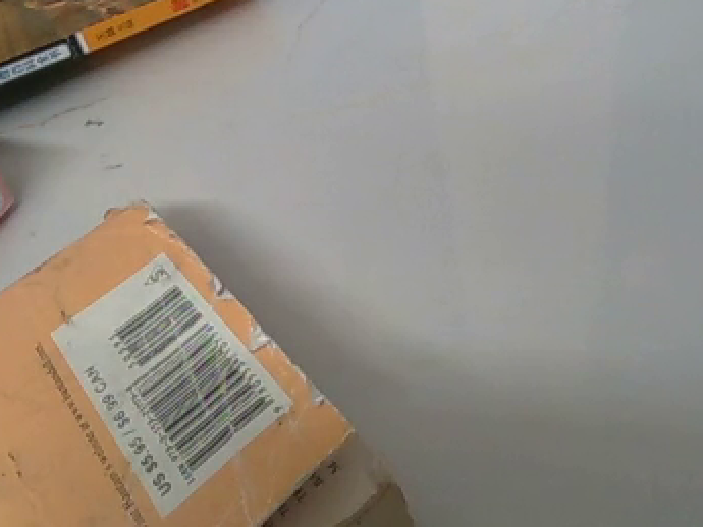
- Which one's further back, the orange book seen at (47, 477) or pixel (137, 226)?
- Pixel (137, 226).
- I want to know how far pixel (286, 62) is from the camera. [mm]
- Approx. 254 millimetres.
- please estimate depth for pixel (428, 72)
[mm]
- Approx. 239 millimetres.
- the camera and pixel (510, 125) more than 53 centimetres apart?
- No.
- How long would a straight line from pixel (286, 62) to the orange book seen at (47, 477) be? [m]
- Approx. 0.150 metres.
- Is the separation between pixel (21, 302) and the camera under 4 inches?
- No.
